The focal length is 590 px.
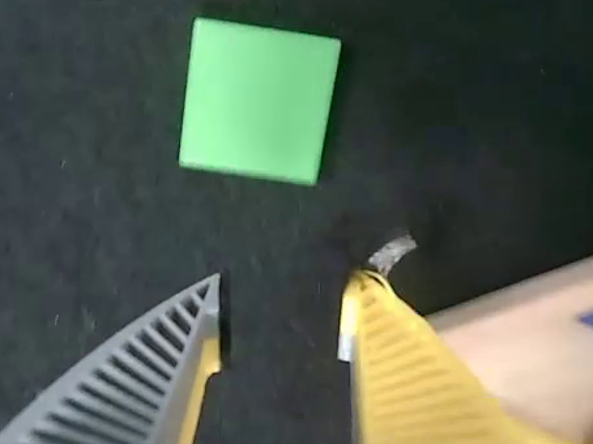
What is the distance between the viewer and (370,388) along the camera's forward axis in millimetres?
96

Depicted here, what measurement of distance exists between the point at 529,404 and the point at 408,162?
81mm

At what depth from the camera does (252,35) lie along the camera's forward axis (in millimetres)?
128

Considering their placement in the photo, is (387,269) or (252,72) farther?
(387,269)

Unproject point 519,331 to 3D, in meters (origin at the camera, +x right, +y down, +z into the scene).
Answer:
(0.059, 0.029, 0.165)

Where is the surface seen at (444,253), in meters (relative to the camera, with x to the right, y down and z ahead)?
(0.038, 0.008, 0.158)

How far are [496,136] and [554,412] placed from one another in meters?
0.08

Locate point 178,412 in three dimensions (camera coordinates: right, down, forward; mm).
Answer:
(-19, 31, 97)

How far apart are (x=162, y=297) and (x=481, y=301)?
0.280 ft

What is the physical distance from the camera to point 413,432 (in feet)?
0.28

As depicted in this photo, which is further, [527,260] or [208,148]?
[527,260]

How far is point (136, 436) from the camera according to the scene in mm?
83

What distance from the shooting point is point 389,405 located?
0.09 m

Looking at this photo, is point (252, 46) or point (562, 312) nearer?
point (252, 46)

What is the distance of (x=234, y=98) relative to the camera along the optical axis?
133 millimetres

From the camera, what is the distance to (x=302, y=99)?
0.441ft

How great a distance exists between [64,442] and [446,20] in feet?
0.37

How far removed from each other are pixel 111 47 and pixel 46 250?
0.06m

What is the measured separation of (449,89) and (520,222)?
4.0 cm

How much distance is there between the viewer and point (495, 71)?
0.459ft

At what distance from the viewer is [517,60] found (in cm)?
13.9
